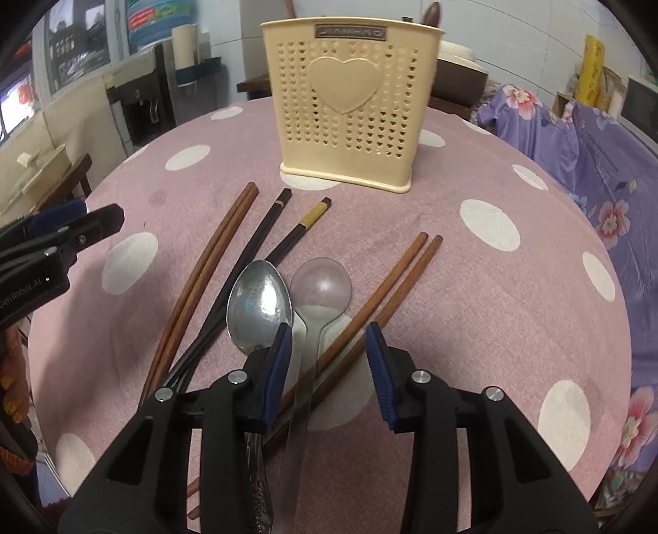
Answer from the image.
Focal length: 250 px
Q: From the camera's point of view, which is nearer: the spot at pixel (144, 276) or the spot at pixel (485, 353)?
A: The spot at pixel (485, 353)
Q: From the camera's point of view, which is nearer: the spot at pixel (314, 212) or the spot at pixel (303, 275)?
A: The spot at pixel (303, 275)
Q: From the camera's point of view, which is nearer: the spot at pixel (339, 149) or the spot at pixel (368, 429)?
A: The spot at pixel (368, 429)
